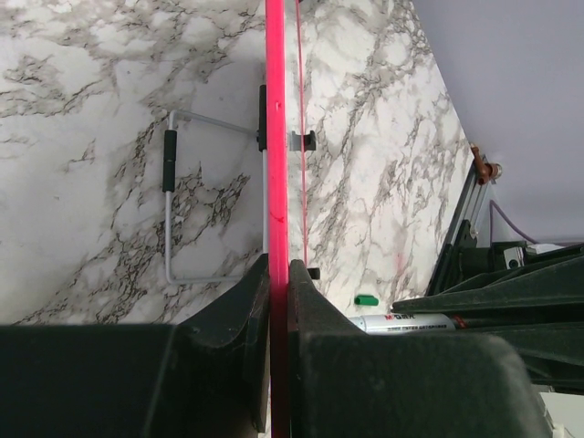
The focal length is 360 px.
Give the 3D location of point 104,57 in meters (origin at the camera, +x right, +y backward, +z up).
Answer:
(-0.151, -0.282, 0.132)

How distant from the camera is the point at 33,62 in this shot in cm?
24.9

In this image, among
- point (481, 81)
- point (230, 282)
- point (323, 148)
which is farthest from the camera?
point (481, 81)

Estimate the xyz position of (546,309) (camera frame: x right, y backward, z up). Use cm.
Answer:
(11.1, -15.6, -3.8)

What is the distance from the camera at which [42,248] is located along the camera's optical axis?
0.244 meters

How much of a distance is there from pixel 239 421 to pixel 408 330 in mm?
119

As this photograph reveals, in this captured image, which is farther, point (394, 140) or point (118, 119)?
point (394, 140)

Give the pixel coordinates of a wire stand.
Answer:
(171, 182)

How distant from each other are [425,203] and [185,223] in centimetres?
46.9

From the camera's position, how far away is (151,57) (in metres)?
0.308

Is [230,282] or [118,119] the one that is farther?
[230,282]

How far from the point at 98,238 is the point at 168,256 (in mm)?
57

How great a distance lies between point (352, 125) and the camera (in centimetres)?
50.8

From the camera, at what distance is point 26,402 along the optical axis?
0.030 meters

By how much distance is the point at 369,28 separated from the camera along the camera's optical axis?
0.561 m

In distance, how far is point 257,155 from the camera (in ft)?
1.251

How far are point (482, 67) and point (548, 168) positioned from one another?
287 mm

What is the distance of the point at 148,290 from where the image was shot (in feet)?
0.955
